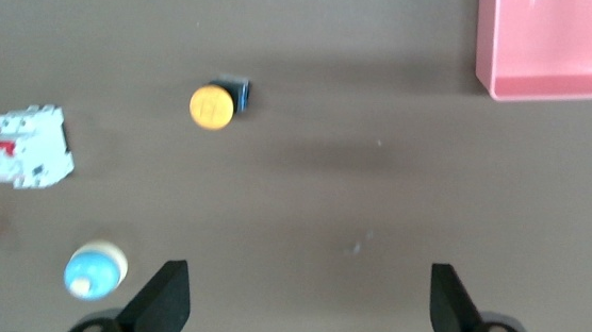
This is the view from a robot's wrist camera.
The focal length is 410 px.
(1) If a grasp were aimed at the exact centre of this view, on which side of the gripper would the pink-red box at (564, 34) be, right or left? Format: JSON
Solution: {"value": "right"}
(2) Would a small leftward shift of the gripper, as seen by the wrist camera, take it away from or toward the yellow cap at (212, 106)? Format: JSON
Solution: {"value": "toward"}
(3) Scanning the photo from its left edge to its right, does the centre come after or before the pink-red box at (564, 34)? Format: JSON
Solution: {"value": "before"}
